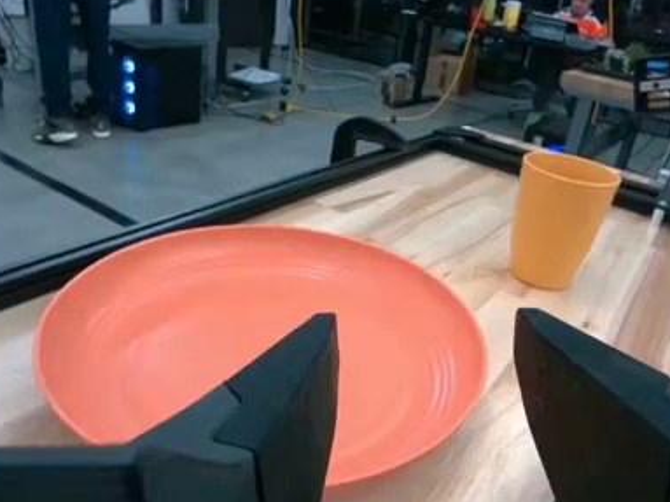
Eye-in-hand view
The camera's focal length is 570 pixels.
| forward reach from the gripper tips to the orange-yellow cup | 32.8cm. |
